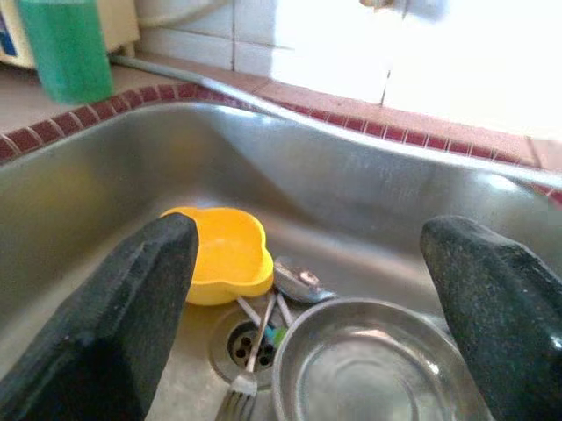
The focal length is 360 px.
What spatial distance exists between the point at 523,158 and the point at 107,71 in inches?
15.02

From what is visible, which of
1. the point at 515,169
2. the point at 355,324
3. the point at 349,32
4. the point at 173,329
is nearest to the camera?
the point at 173,329

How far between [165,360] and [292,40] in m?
0.389

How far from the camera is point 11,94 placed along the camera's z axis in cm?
32.5

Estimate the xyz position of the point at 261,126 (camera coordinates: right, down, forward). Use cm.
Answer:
(-2.0, -8.2, 36.0)

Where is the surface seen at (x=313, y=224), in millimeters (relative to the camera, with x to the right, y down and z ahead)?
(36, 19, 393)

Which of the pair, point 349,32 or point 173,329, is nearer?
point 173,329

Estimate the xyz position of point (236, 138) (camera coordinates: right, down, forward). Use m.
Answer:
(-0.048, -0.074, 0.377)

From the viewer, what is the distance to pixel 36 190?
0.921ft

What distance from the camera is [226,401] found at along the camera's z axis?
0.278 meters

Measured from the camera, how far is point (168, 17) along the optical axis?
0.435m

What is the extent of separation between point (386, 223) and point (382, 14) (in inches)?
8.21

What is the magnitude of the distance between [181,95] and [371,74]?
206 mm

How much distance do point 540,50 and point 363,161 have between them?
185 mm

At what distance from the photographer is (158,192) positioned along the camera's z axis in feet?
1.308

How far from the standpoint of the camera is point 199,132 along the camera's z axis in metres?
0.382

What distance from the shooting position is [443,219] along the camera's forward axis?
0.312 feet

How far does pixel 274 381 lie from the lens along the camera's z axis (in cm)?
26.5

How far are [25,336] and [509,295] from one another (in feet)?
1.138

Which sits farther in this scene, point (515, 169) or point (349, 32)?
point (349, 32)

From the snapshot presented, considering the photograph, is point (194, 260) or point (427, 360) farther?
point (427, 360)

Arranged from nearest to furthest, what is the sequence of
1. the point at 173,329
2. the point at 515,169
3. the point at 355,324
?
the point at 173,329, the point at 515,169, the point at 355,324

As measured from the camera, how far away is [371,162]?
331mm
